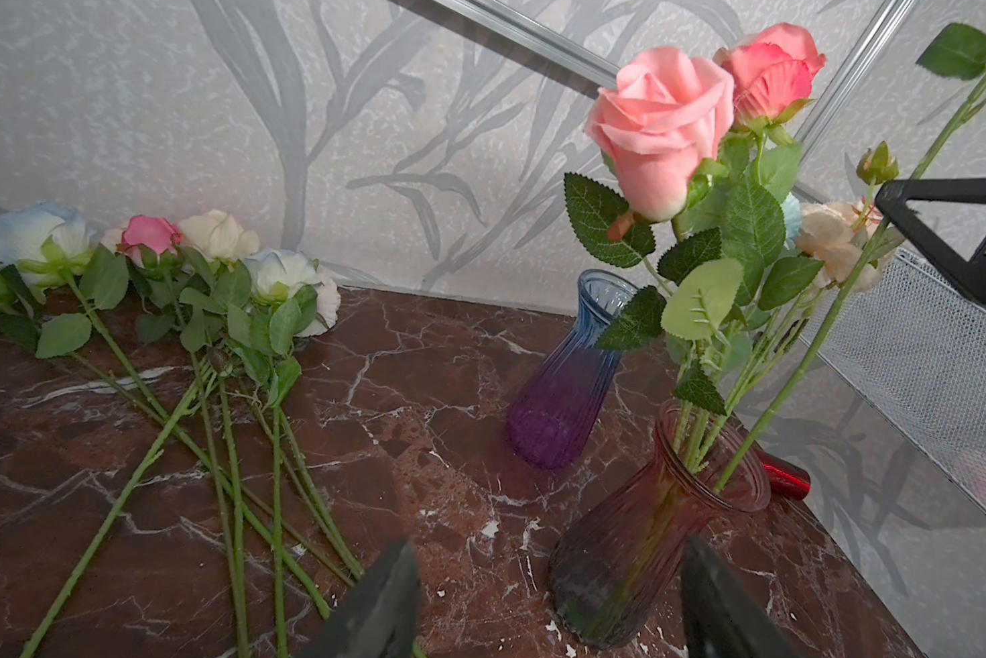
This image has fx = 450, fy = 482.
### Measuring in pixels up from the bottom edge of the photo, is the dark vase near (614, 559) at a greater height than the purple vase near (552, 414)?
no

### If the gripper swept sideways toward the dark vase near (614, 559), which of its sides, left or right, would the gripper reach first, as seen from the camera?
left

### If you spun the picture half a turn, which of the dark vase near (614, 559) or the purple vase near (552, 414) would sit lower in the frame?
the purple vase

